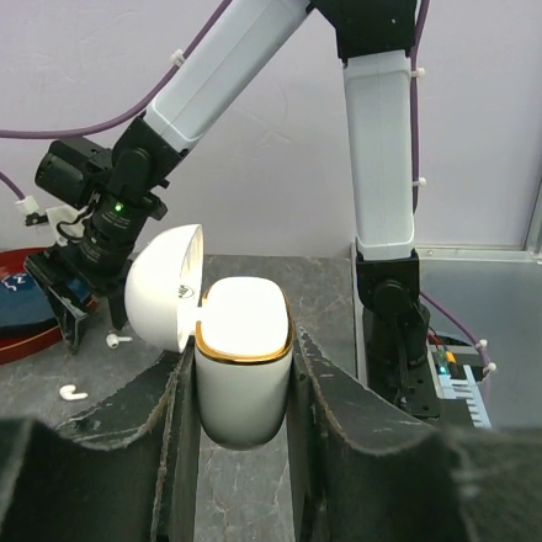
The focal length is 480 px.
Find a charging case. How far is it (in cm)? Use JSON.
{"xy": [240, 320], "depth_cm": 11.5}
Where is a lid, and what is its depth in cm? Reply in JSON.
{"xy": [164, 277], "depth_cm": 12.1}
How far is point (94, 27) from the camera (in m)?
0.729
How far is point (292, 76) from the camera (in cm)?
72.1
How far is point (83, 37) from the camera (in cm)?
73.8
